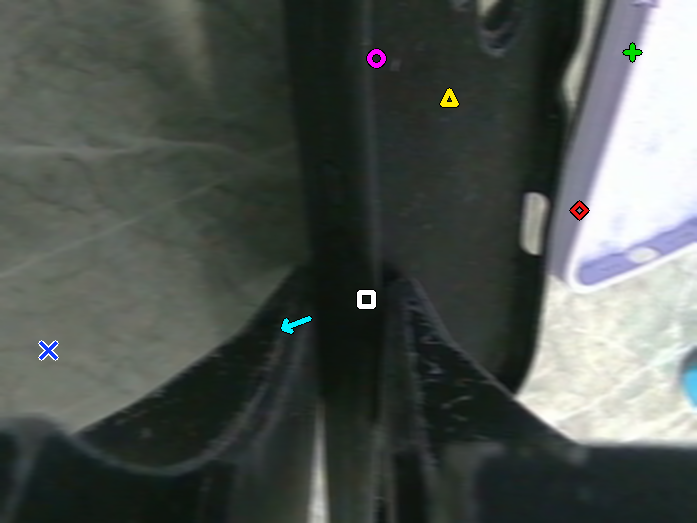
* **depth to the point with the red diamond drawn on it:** 0.193 m.
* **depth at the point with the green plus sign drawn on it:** 0.166 m.
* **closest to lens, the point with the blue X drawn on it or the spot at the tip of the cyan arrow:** The spot at the tip of the cyan arrow.
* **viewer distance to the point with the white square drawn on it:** 0.130 m.
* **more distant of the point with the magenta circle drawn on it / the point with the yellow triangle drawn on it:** The point with the yellow triangle drawn on it.
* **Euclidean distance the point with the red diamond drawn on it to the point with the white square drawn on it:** 0.084 m.
